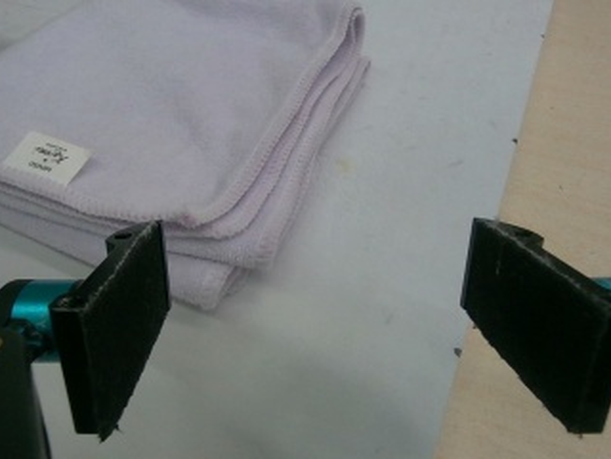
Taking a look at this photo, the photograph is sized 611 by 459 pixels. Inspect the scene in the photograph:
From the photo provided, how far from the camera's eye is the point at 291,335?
0.486ft

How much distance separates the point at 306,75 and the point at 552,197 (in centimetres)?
13.9

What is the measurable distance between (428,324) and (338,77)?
0.436 feet

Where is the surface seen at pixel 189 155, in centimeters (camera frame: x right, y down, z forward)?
(-4.7, -3.0, 16.5)

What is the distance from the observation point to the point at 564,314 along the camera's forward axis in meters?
0.074

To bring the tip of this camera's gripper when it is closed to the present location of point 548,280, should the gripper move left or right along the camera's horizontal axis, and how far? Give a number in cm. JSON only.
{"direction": "right", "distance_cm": 4.3}

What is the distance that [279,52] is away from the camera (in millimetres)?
213

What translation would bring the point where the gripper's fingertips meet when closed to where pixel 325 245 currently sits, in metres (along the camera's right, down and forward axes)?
(0.008, 0.000, 0.062)

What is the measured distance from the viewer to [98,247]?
0.513 feet

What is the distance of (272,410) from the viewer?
0.132m

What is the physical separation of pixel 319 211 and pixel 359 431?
92 millimetres

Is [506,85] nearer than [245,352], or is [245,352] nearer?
[245,352]

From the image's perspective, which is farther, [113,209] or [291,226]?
[291,226]

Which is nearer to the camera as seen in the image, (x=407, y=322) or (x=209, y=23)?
(x=407, y=322)

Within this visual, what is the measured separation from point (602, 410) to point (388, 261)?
0.101 metres

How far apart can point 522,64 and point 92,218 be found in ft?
0.879

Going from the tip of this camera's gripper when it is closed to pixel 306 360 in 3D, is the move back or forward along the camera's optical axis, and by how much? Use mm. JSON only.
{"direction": "forward", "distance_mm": 30}

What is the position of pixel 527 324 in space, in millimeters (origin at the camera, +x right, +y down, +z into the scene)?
(42, 18, 82)

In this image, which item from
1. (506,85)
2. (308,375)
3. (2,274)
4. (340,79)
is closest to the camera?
(308,375)

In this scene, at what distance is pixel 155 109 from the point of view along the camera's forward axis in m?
0.180

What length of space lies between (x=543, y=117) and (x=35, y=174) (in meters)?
0.277

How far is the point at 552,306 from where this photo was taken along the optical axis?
0.076 meters

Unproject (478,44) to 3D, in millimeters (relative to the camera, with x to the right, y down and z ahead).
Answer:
(115, -124, 288)

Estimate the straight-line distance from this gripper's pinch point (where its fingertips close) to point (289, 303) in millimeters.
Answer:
49

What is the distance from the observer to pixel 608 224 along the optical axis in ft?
0.684

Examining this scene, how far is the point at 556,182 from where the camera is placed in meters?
0.228

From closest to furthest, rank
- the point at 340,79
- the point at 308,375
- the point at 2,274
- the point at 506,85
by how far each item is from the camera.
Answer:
the point at 308,375 < the point at 2,274 < the point at 340,79 < the point at 506,85
